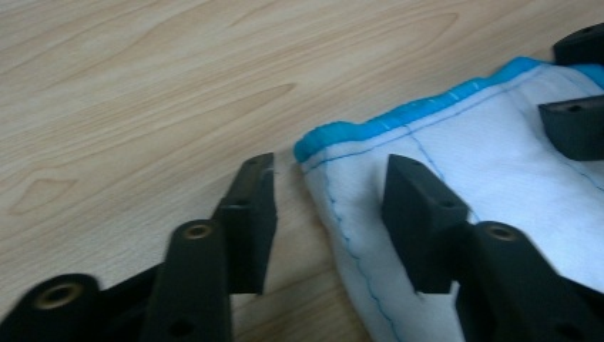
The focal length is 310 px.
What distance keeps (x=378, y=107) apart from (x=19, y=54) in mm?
160

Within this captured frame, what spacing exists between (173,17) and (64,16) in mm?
52

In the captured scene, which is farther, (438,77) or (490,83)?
(438,77)

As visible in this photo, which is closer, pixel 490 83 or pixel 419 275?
pixel 419 275

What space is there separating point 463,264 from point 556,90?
0.096 meters

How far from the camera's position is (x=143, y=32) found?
0.146 m

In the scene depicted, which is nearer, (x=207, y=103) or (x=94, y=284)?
(x=94, y=284)

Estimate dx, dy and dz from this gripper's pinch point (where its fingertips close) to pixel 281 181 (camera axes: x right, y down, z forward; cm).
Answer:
(-1.7, -0.4, 0.1)

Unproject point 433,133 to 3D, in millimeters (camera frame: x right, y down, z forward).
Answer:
(46, -13, 107)

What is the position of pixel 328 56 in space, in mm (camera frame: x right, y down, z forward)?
(12, -54, 144)

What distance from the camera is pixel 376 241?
9.0 centimetres

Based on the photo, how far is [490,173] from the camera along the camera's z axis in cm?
10.0

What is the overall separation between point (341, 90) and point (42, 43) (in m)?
0.138

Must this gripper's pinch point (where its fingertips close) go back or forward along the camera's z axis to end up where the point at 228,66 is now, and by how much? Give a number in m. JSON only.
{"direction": "forward", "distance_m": 0.025}

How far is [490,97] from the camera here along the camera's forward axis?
0.114 metres

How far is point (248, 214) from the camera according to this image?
0.231 ft

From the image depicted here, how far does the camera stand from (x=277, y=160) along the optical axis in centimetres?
11.9

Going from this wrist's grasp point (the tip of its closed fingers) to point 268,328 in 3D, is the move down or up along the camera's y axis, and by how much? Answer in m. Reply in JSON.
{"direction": "down", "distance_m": 0.040}

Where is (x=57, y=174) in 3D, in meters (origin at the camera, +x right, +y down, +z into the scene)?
(-0.090, 0.001, 0.113)

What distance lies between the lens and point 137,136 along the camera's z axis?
12.1 centimetres

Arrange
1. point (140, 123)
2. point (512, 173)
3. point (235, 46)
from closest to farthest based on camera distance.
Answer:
point (512, 173) < point (140, 123) < point (235, 46)

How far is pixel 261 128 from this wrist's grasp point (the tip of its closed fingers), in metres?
0.038

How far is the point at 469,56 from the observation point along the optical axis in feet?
0.484

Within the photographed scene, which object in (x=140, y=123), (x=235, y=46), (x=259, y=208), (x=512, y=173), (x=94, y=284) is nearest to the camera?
(x=94, y=284)

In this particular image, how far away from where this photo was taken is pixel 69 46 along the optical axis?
14.0 centimetres

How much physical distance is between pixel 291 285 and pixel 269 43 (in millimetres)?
109

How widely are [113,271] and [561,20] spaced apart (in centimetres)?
23.5
